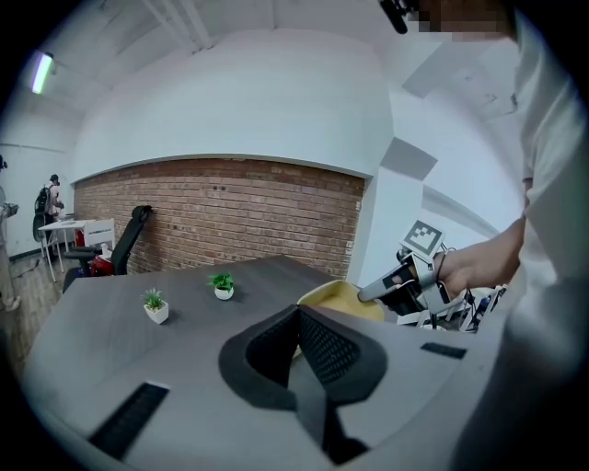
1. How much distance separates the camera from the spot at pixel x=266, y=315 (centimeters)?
Approximately 39.0 cm
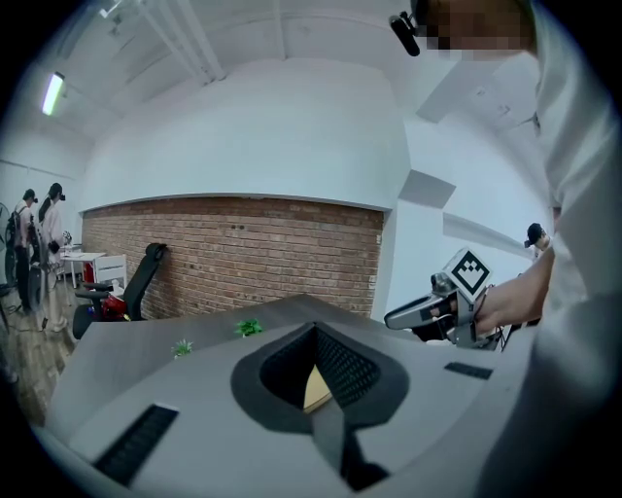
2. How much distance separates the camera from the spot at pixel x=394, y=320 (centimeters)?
Approximately 22.1 cm
